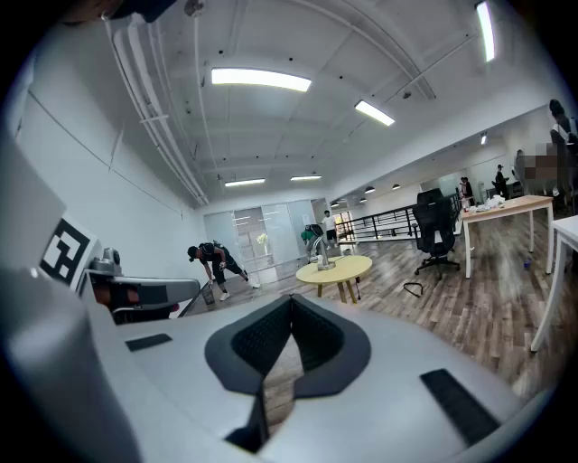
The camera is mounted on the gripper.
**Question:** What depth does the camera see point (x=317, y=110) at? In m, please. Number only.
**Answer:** 2.71

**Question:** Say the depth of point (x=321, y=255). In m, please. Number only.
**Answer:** 1.06

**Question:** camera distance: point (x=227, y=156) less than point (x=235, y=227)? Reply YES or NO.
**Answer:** YES

